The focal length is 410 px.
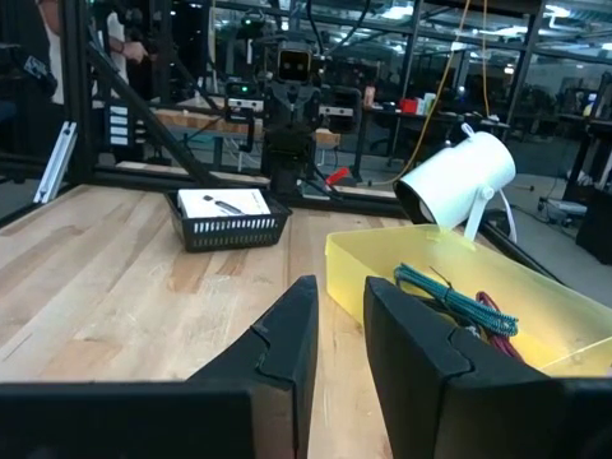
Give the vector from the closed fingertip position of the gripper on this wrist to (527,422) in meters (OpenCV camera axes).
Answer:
(0.010, 0.001, -0.069)

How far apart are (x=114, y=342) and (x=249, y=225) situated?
0.772 feet

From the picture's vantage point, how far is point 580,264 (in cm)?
297.7

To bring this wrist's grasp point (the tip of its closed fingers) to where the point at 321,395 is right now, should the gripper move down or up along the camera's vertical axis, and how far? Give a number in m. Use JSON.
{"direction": "down", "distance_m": 0.114}

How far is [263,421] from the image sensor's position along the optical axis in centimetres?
4.2

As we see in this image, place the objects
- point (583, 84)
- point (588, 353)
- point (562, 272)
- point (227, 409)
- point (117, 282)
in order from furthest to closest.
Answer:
point (583, 84), point (562, 272), point (117, 282), point (588, 353), point (227, 409)

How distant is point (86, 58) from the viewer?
66.6 centimetres

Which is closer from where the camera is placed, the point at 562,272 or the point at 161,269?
the point at 161,269

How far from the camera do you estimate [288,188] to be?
76.0 centimetres

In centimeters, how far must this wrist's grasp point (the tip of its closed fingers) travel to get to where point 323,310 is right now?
34.7

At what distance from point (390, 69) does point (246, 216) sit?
4.169m

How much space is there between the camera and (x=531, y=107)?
439.7 centimetres

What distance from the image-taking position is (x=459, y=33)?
13.631 feet

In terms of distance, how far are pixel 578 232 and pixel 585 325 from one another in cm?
354.9

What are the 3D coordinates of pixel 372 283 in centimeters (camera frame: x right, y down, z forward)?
(1.6, 1.3, 10.0)

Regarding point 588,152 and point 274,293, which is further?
point 588,152

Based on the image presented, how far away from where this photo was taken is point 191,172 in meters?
0.737

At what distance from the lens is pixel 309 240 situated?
0.626 metres

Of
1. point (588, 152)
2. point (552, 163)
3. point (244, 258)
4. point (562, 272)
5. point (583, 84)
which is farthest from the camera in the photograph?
point (552, 163)

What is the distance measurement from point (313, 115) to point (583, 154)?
4243 millimetres

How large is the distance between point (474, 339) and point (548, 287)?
1.394ft

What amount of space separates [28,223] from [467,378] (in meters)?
0.641

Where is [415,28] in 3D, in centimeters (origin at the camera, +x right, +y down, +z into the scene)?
(109.4, -201.6, 412.7)

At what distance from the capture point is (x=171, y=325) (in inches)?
15.34

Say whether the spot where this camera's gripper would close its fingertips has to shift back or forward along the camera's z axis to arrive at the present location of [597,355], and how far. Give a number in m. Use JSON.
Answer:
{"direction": "forward", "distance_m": 0.223}

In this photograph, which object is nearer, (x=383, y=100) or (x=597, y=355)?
(x=597, y=355)

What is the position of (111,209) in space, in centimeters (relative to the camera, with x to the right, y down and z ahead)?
(-30.2, -3.1, 64.3)
